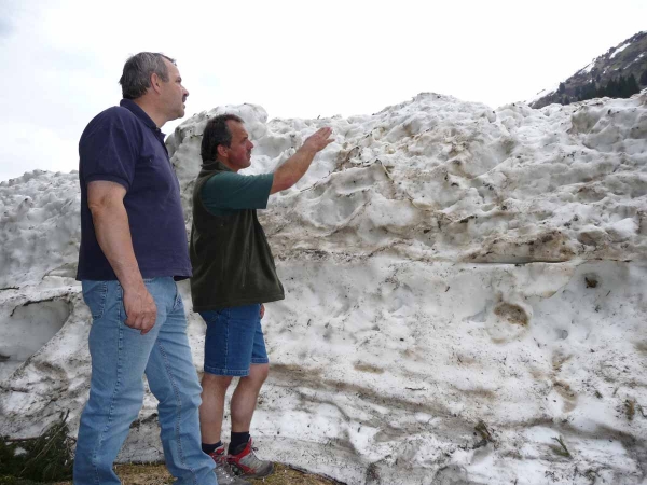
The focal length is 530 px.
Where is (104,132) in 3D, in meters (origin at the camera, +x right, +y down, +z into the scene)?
(-1.01, -0.51, 2.43)

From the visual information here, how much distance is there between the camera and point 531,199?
4840mm

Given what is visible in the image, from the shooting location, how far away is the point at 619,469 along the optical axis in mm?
3209

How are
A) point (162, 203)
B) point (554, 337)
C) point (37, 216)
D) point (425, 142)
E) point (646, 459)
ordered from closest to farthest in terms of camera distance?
1. point (162, 203)
2. point (646, 459)
3. point (554, 337)
4. point (425, 142)
5. point (37, 216)

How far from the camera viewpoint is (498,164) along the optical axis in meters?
5.38

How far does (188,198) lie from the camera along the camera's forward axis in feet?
20.5

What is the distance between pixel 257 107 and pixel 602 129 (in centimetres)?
411

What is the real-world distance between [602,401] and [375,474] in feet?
5.29

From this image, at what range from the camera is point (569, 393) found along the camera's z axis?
3721 mm

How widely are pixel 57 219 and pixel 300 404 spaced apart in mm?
4385

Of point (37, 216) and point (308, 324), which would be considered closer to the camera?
point (308, 324)

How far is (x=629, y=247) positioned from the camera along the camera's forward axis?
13.8ft

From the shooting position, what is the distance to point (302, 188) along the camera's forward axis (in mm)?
5957

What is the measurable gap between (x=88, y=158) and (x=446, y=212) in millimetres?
3451

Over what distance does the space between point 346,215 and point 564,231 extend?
2.05 m

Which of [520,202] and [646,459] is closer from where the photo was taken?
[646,459]

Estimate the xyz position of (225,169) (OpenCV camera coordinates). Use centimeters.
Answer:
(-63, -47, 340)

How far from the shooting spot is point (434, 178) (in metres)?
5.34

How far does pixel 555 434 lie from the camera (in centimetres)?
353

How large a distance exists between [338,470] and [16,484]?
2002mm

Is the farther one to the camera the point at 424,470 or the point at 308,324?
the point at 308,324

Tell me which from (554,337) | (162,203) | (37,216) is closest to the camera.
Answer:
(162,203)

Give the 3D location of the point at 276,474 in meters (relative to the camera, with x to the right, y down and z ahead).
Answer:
(-0.31, 1.53, 3.48)
